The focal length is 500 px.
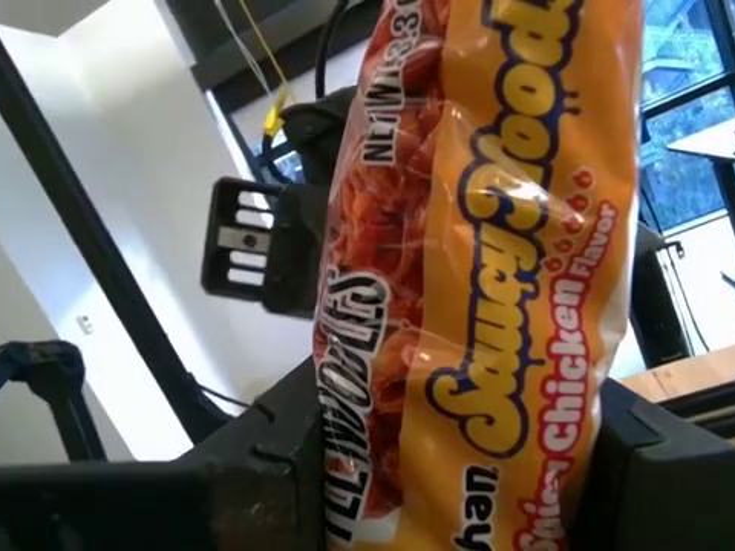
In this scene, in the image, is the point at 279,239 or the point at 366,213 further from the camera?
the point at 279,239

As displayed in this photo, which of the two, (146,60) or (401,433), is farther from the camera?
(146,60)

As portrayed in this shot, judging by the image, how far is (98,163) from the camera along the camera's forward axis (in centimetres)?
342.5

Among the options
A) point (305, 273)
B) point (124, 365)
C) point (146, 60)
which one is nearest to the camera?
point (305, 273)

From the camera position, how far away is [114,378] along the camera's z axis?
114.99 inches

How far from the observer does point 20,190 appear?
2.82 m

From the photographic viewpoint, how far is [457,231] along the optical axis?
6.9 cm

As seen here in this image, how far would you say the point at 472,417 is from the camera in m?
0.07

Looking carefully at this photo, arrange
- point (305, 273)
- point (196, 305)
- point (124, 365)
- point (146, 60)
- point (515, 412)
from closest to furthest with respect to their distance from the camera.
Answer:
point (515, 412), point (305, 273), point (124, 365), point (146, 60), point (196, 305)

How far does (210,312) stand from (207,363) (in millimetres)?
413

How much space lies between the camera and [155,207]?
3655mm

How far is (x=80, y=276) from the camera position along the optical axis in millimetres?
2954

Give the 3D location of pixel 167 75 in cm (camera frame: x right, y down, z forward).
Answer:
(-136.8, -137.1, 343.8)

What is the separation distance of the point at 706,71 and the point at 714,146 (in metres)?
1.38

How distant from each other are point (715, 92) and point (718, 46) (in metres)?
0.27

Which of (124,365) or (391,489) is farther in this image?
(124,365)

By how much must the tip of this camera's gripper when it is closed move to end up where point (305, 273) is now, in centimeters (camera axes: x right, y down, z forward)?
(-4.2, -2.0, 11.6)

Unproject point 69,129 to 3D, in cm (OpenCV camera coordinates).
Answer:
(-195.6, -96.1, 331.1)

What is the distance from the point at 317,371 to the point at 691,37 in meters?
3.89

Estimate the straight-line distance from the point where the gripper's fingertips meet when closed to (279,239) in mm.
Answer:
133

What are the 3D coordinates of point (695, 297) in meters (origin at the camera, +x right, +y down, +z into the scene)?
(1.731, 0.118, 2.529)

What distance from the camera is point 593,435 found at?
68 mm

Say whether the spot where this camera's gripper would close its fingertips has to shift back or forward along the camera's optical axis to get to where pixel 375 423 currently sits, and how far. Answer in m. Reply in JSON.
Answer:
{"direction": "back", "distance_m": 0.038}

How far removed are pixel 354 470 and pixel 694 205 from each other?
3.78 m

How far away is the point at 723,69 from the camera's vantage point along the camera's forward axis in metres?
3.02

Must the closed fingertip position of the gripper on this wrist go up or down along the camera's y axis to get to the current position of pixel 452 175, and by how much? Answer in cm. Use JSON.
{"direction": "up", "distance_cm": 3.3}

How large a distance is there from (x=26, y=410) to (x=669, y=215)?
423.9 centimetres
